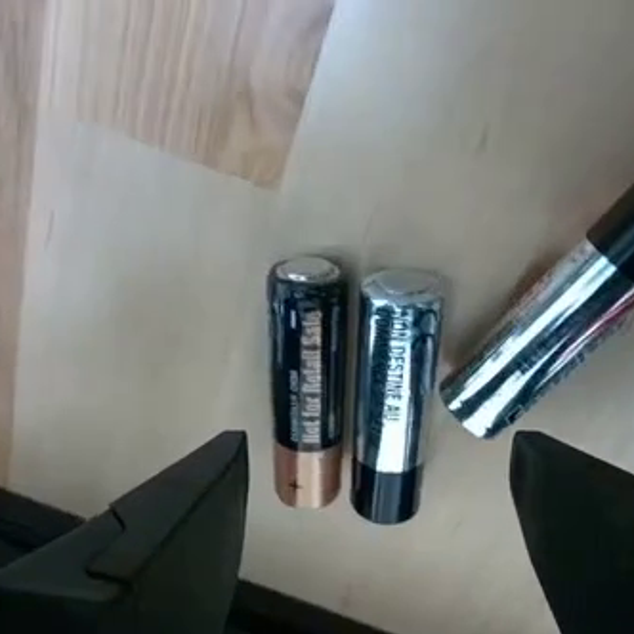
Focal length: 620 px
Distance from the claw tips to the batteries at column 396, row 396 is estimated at 1.4 centimeters.
